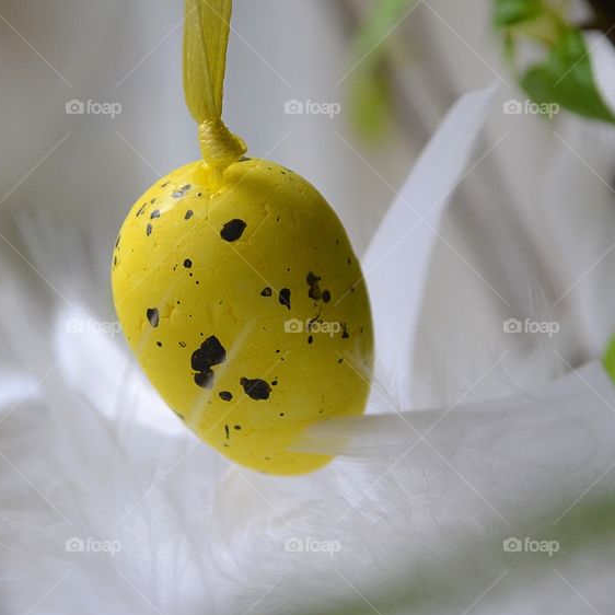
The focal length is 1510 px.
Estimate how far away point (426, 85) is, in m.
0.259
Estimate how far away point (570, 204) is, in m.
0.222
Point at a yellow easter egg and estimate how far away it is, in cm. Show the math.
Location: (244, 309)
Opposite edges: (187, 164), (310, 471)
Apparent size = sqrt((310 - 187)^2 + (471 - 164)^2) = 331 px
Physical size: about 3.9 cm
Distance = focal length * physical size / apparent size = 1510 * 3.9 / 331 = 17.8 cm
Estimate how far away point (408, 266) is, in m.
0.216
